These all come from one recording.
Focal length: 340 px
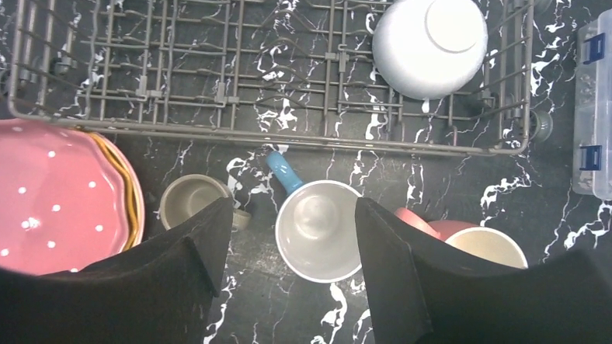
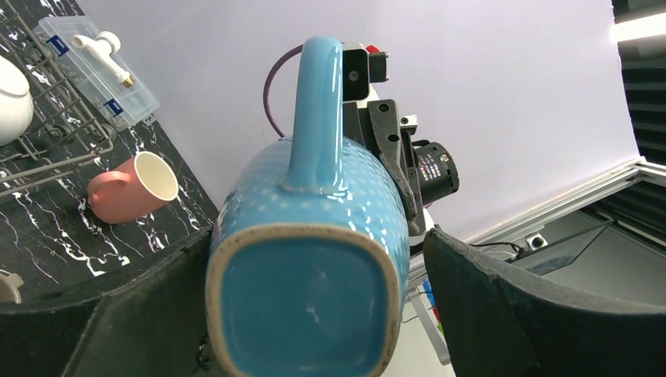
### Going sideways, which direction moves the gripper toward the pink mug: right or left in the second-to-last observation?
right

